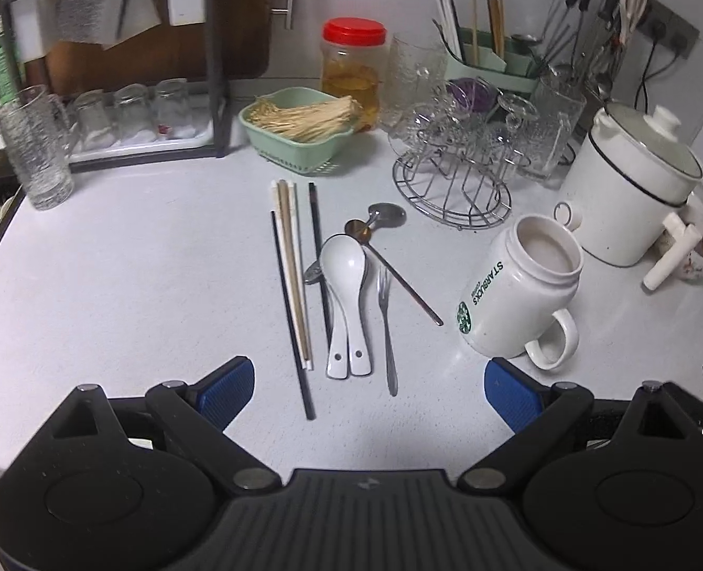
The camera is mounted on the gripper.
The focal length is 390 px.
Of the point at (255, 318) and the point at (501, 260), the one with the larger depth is the point at (255, 318).
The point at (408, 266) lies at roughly 0.423 m from the camera.
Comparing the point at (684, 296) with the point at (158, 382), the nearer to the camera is the point at (158, 382).
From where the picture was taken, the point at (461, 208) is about 0.491 m away.
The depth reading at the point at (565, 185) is 0.489 m.
